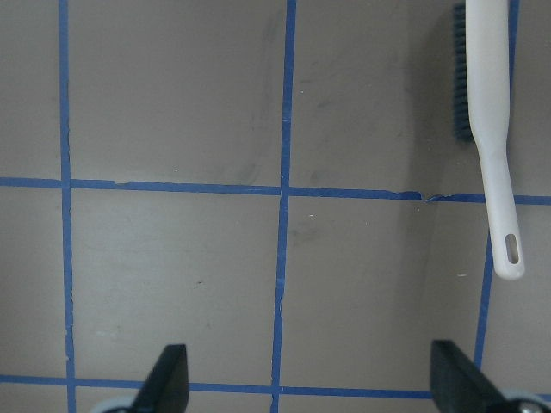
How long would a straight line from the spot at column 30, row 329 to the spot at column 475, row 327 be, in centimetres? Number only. 52.7
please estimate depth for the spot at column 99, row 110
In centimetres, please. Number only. 43.6
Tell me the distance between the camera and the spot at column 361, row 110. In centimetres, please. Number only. 43.5
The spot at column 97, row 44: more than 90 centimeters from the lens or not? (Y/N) N.
